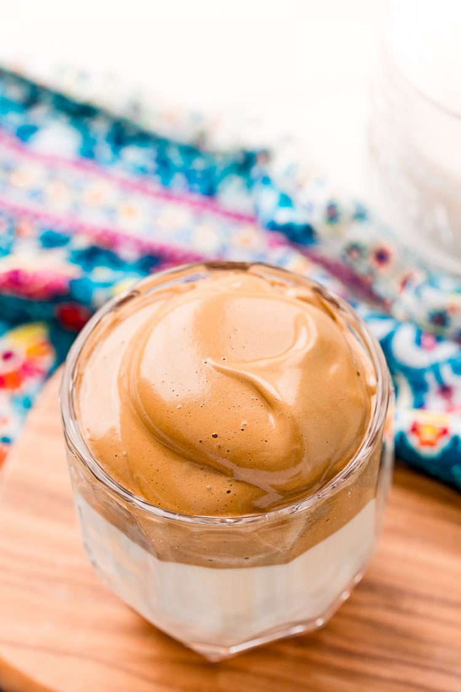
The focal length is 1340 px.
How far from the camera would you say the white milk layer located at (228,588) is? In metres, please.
0.351 metres

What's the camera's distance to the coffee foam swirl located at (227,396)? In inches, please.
13.3 inches

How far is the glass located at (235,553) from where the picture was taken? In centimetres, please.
33.8 centimetres

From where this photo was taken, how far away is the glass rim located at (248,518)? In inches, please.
12.9 inches

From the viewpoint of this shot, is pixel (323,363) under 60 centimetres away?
Yep

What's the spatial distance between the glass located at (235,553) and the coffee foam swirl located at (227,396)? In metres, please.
0.040 metres

